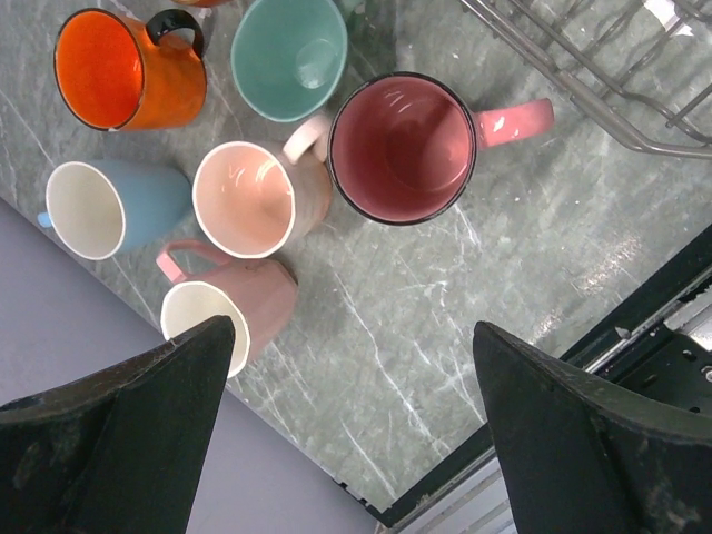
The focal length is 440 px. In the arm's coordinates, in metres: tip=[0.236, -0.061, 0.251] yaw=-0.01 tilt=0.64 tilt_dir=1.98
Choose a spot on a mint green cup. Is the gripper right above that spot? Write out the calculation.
Mint green cup: at (290, 45)
Spot straight below the gripper: (445, 212)
Offset right in the image ≈ -0.128 m
Offset up in the image ≈ 0.134 m
Image right, in the arm's axes = (cos(yaw), sin(yaw)) = (cos(-0.01), sin(-0.01)) = (1.000, -0.010)
Image up, in the arm's axes = (-sin(yaw), cos(yaw)) = (0.010, 1.000)
Move = offset right · image right + offset up · image up = -0.128 · (1.000, -0.010) + 0.134 · (0.010, 1.000) = (-0.127, 0.135) m
Goal = tip + move = (0.236, -0.061) + (-0.127, 0.135) = (0.109, 0.074) m
Distance to move = √((-0.127)² + 0.135²) = 0.185 m
Lined up (within 0.02 m)? 0.185 ≥ 0.02, so no
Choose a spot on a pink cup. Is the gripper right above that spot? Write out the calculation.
Pink cup: at (406, 139)
Spot straight below the gripper: (445, 212)
Offset right in the image ≈ -0.033 m
Offset up in the image ≈ 0.060 m
Image right, in the arm's axes = (cos(yaw), sin(yaw)) = (cos(-0.01), sin(-0.01)) = (1.000, -0.010)
Image up, in the arm's axes = (-sin(yaw), cos(yaw)) = (0.010, 1.000)
Move = offset right · image right + offset up · image up = -0.033 · (1.000, -0.010) + 0.060 · (0.010, 1.000) = (-0.032, 0.060) m
Goal = tip + move = (0.236, -0.061) + (-0.032, 0.060) = (0.204, -0.001) m
Distance to move = √((-0.032)² + 0.060²) = 0.068 m
Lined up (within 0.02 m)? 0.068 ≥ 0.02, so no
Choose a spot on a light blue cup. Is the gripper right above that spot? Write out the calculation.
Light blue cup: at (141, 203)
Spot straight below the gripper: (445, 212)
Offset right in the image ≈ -0.241 m
Offset up in the image ≈ 0.011 m
Image right, in the arm's axes = (cos(yaw), sin(yaw)) = (cos(-0.01), sin(-0.01)) = (1.000, -0.010)
Image up, in the arm's axes = (-sin(yaw), cos(yaw)) = (0.010, 1.000)
Move = offset right · image right + offset up · image up = -0.241 · (1.000, -0.010) + 0.011 · (0.010, 1.000) = (-0.241, 0.013) m
Goal = tip + move = (0.236, -0.061) + (-0.241, 0.013) = (-0.005, -0.048) m
Distance to move = √((-0.241)² + 0.013²) = 0.241 m
Lined up (within 0.02 m)? 0.241 ≥ 0.02, so no
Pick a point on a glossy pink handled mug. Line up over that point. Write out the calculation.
Glossy pink handled mug: at (253, 292)
Spot straight below the gripper: (445, 212)
Offset right in the image ≈ -0.139 m
Offset up in the image ≈ -0.057 m
Image right, in the arm's axes = (cos(yaw), sin(yaw)) = (cos(-0.01), sin(-0.01)) = (1.000, -0.010)
Image up, in the arm's axes = (-sin(yaw), cos(yaw)) = (0.010, 1.000)
Move = offset right · image right + offset up · image up = -0.139 · (1.000, -0.010) + (-0.057) · (0.010, 1.000) = (-0.140, -0.056) m
Goal = tip + move = (0.236, -0.061) + (-0.140, -0.056) = (0.096, -0.117) m
Distance to move = √((-0.140)² + (-0.056)²) = 0.151 m
Lined up before moving (within 0.02 m)? 0.151 ≥ 0.02, so no
